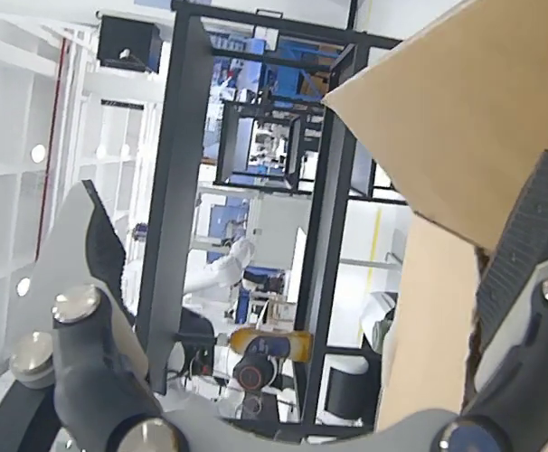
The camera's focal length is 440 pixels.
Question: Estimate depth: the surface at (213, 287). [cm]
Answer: It's 175.7 cm away.

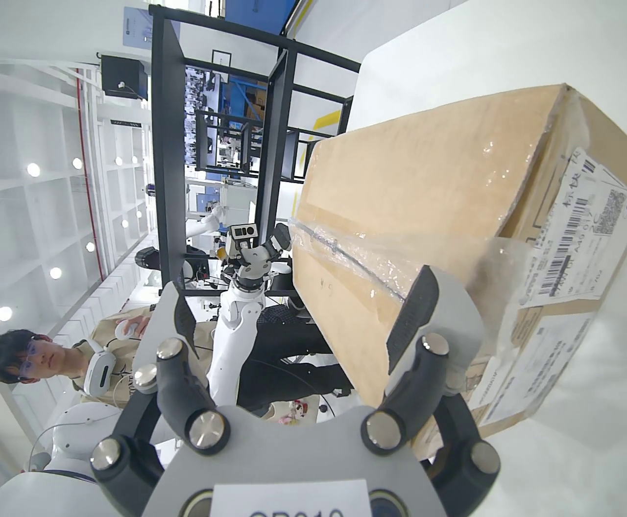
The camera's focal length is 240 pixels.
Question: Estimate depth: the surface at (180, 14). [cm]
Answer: It's 48.7 cm away.

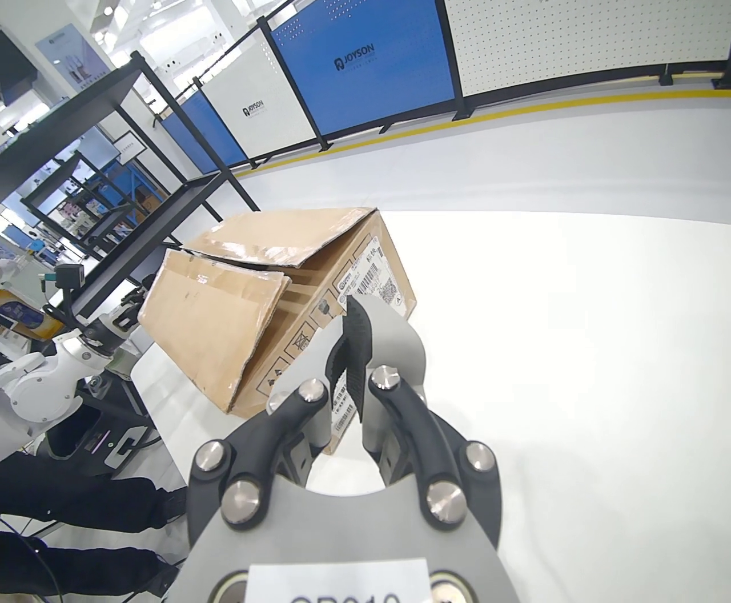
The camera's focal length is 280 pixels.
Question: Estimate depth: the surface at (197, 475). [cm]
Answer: It's 6.3 cm away.

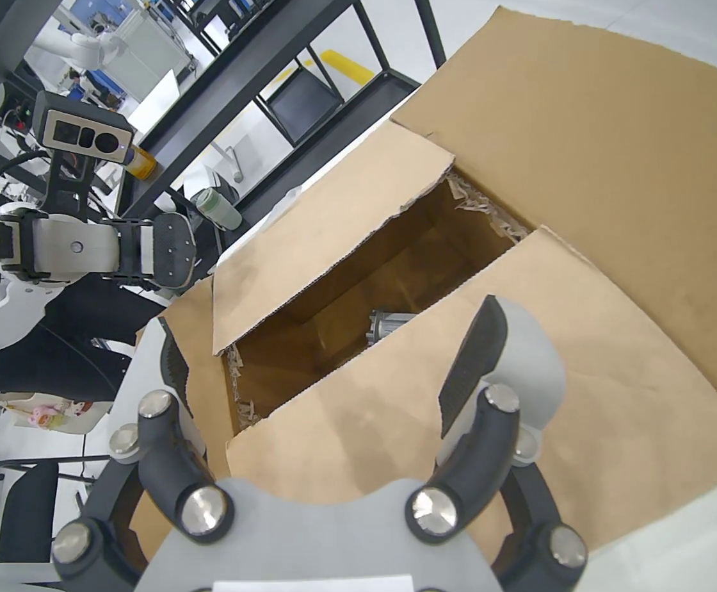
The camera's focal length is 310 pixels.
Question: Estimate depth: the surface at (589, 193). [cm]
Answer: It's 16.8 cm away.

